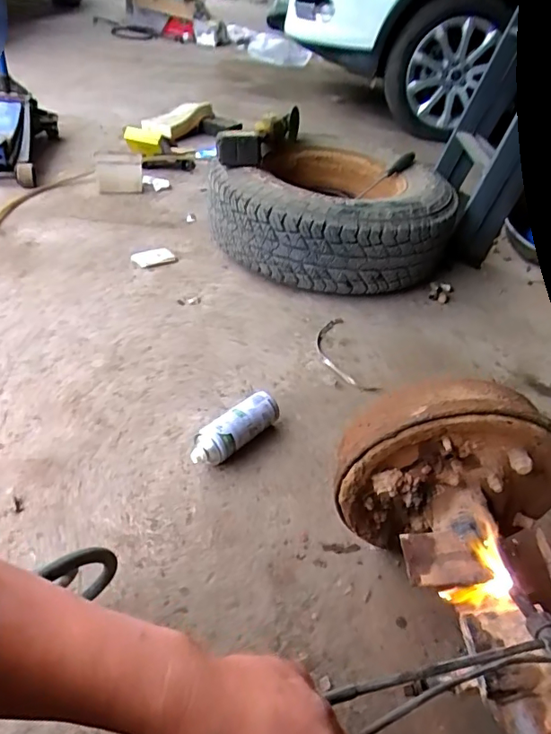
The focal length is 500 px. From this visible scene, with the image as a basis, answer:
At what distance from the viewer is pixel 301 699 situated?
0.996 feet

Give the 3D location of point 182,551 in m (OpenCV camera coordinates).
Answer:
(-0.137, 0.272, 0.739)

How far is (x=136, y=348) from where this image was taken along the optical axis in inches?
41.95

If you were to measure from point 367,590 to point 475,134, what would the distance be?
4.741ft

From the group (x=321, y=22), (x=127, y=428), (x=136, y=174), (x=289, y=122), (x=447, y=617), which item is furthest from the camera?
(x=321, y=22)

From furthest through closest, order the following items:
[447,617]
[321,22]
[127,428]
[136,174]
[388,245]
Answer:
[321,22] > [136,174] > [388,245] > [127,428] > [447,617]

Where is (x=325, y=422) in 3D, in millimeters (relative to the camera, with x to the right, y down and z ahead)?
(100, 110, 1003)

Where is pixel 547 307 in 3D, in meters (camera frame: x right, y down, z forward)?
(0.734, -0.161, 1.352)

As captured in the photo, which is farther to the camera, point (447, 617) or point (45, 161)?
point (45, 161)

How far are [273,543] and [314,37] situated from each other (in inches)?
86.18

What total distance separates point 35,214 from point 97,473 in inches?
38.48

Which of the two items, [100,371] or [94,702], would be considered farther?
[100,371]

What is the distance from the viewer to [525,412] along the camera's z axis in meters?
0.590

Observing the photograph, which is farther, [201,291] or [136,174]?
[136,174]

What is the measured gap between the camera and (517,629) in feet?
1.656

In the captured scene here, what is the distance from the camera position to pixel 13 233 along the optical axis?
1.389 m

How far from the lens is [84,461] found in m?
0.840

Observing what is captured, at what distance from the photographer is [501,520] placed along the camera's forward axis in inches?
27.43

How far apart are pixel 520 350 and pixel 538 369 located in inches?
2.79

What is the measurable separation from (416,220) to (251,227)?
0.387m

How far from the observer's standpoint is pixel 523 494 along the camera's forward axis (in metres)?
0.662

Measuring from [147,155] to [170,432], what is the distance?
3.784 ft

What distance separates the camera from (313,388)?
103.6 centimetres
